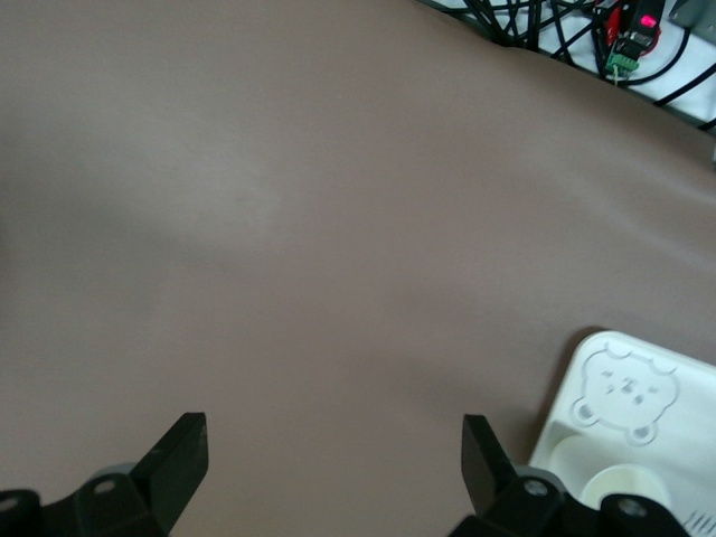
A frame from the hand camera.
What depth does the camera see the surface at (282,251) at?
43.6cm
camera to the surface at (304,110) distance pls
42.7cm
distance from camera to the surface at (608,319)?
43.9cm
